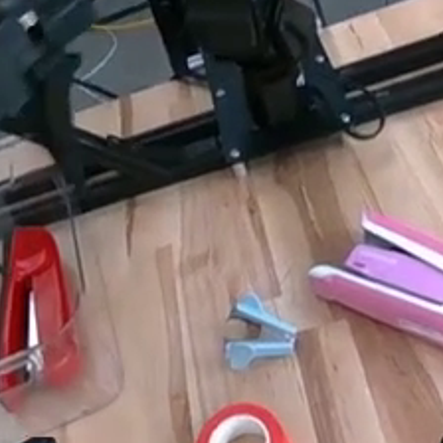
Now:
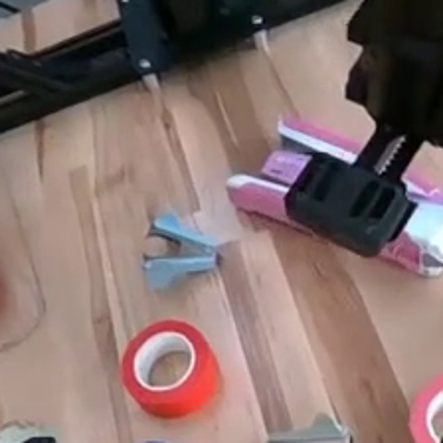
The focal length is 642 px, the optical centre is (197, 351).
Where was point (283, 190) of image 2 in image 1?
[366, 284]
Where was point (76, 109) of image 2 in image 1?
[166, 191]
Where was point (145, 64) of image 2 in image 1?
[235, 153]
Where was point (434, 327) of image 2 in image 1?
out of view
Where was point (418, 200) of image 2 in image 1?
out of view
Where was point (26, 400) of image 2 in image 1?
out of view
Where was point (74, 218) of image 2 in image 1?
[158, 295]
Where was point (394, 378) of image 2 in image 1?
out of view
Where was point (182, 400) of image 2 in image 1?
out of view
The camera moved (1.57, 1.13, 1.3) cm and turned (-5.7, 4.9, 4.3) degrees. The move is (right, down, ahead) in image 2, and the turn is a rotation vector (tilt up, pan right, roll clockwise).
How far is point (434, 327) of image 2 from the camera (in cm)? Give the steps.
In image 1: out of view, so can't triangulate
Estimated depth ≈ 41.8 cm
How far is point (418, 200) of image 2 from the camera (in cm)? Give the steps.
In image 1: out of view, so can't triangulate
Estimated depth ≈ 42.7 cm
